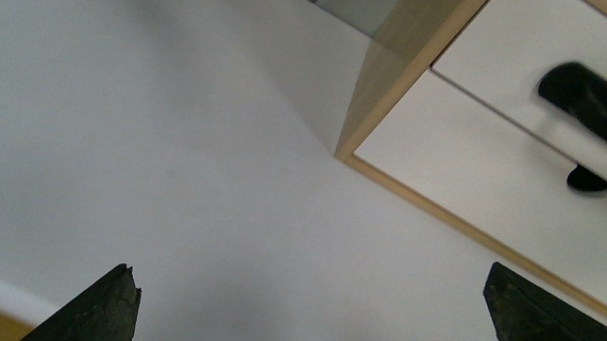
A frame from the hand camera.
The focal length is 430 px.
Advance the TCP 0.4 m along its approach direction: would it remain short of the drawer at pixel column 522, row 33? no
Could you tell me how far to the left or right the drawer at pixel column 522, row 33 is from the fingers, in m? My estimate is 0.150 m to the right.
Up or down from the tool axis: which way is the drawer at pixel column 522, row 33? It's up.
